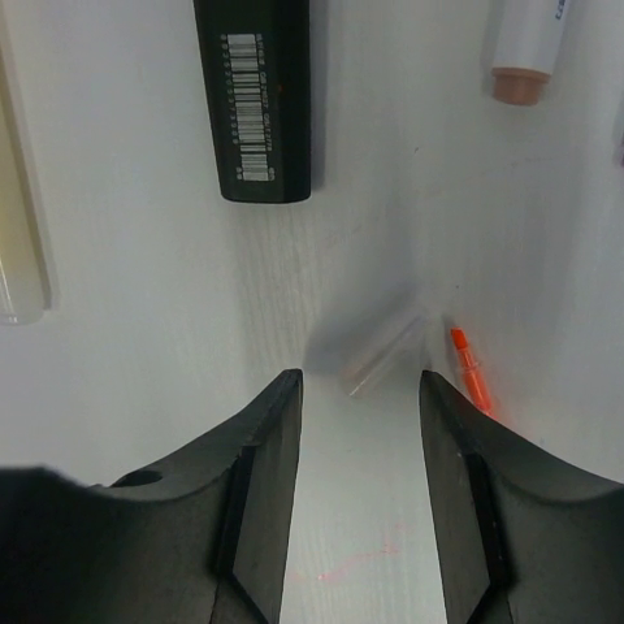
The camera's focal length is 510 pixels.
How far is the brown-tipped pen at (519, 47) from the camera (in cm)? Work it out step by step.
True size ≈ 1.3 cm
Opposite edges: (497, 43), (557, 56)
Apparent size = √((557 − 497)² + (56 − 43)²) = 61 px
Depth = focal length × true size / apparent size = 510 × 1.3 / 61 = 10.9 cm
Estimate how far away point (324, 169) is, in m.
0.133
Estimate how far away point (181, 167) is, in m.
0.139
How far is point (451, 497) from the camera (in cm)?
9.6
